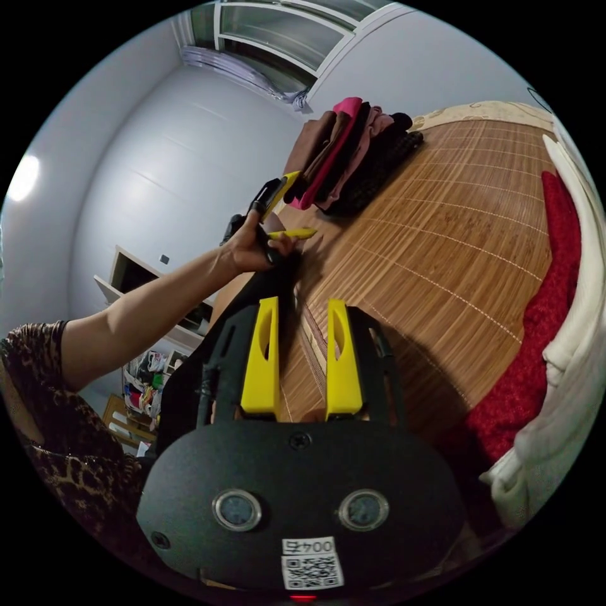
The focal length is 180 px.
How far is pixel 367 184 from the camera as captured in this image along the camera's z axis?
1.280 ft

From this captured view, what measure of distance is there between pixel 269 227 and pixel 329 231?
0.211m

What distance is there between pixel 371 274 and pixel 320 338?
0.140m

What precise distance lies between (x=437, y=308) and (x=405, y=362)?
0.238 ft

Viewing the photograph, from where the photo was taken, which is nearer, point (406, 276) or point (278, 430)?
point (278, 430)

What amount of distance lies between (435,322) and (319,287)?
25.6cm

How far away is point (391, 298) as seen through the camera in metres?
0.231

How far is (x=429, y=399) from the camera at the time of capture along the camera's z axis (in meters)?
0.137

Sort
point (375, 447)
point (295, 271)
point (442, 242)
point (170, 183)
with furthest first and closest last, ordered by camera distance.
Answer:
point (170, 183) → point (295, 271) → point (442, 242) → point (375, 447)

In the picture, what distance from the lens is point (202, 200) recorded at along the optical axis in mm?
1898

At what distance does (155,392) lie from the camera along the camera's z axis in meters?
2.283

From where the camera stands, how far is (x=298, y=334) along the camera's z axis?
1.208 ft

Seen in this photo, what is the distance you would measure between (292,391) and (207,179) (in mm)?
2675

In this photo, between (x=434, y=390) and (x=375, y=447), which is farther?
(x=434, y=390)

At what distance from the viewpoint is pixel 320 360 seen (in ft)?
0.929

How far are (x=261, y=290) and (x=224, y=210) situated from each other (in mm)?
2307

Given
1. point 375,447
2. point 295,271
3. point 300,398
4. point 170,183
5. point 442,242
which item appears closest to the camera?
point 375,447

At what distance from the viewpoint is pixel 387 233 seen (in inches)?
11.55

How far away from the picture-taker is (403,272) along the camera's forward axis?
0.765 feet

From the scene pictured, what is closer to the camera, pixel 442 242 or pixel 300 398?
pixel 442 242

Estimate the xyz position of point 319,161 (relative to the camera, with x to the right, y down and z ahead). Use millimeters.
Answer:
(34, -342, 331)

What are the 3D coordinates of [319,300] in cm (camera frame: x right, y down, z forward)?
(3.0, -1.5, 36.4)

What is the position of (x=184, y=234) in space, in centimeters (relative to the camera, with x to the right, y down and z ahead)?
(-172.8, -104.8, 206.3)
